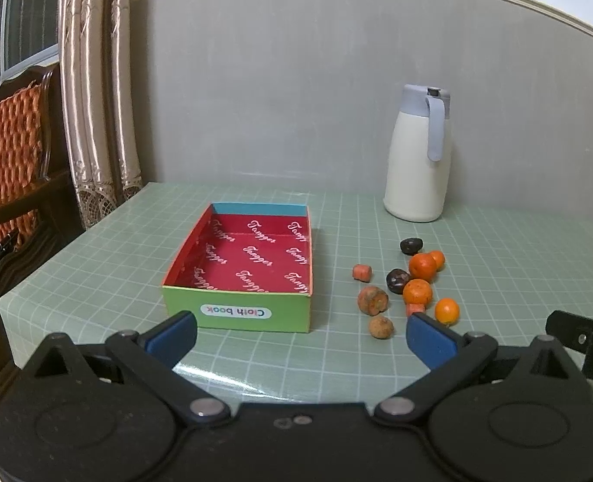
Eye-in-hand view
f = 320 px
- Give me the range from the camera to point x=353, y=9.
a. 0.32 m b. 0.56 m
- b.
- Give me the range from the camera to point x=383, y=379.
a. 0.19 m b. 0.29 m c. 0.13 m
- b.
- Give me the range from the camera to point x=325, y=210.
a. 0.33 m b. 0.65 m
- b.
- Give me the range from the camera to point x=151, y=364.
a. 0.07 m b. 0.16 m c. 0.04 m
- a.
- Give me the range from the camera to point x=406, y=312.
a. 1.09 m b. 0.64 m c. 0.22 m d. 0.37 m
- d.
